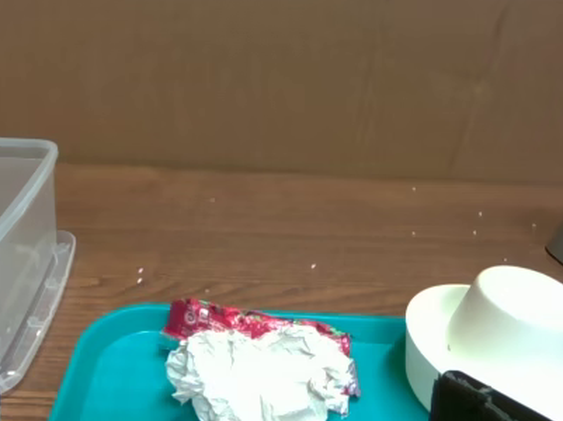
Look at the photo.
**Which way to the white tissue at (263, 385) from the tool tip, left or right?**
Right

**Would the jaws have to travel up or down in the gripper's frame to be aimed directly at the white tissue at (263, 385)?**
Down

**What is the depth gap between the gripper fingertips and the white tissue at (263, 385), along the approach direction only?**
118 mm

